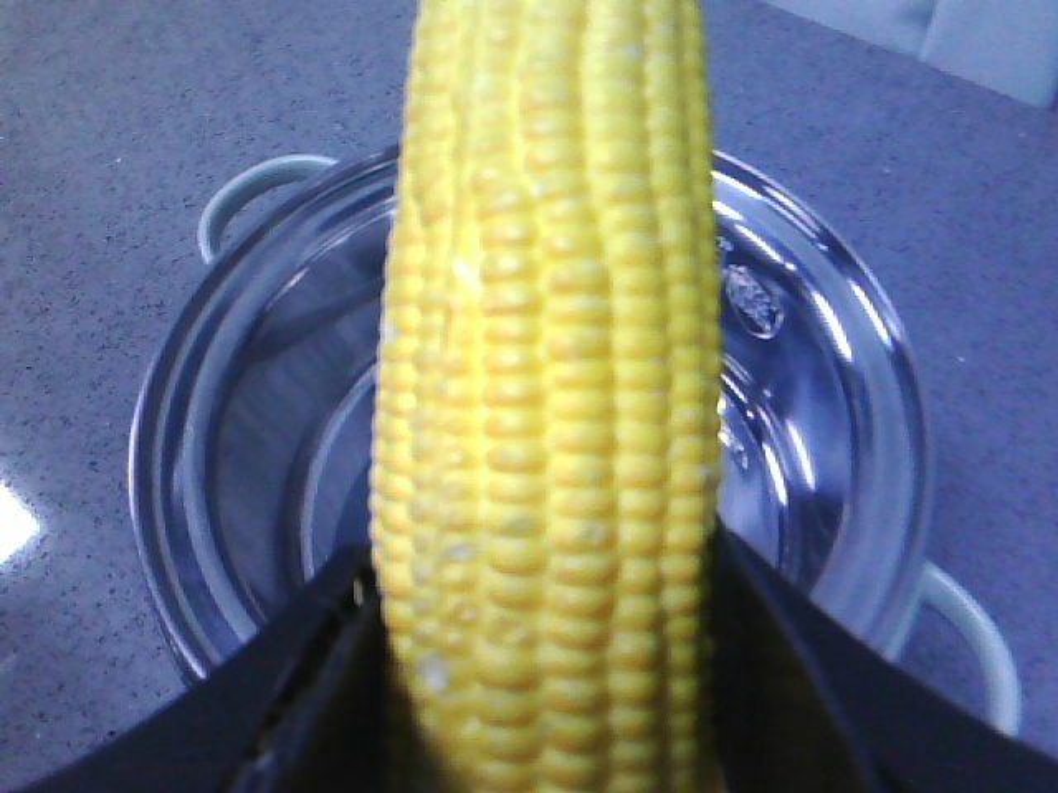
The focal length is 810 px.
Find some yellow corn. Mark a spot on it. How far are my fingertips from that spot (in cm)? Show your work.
Where the fingertips would meet: at (544, 600), depth ≈ 11.7 cm
Yellow corn: at (546, 471), depth ≈ 8.6 cm
Forward = object depth - fingertip depth = 8.6 - 11.7 = -3.1 cm
Right of the fingertips ≈ -0.1 cm
Down from the fingertips ≈ -2.2 cm
Straight-line distance = sqrt(forward^2 + right^2 + down^2) = sqrt((-3.1)^2 + (-0.1)^2 + (-2.2)^2) = 3.8 cm
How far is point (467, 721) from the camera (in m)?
0.086
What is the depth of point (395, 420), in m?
0.096
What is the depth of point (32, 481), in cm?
39.7
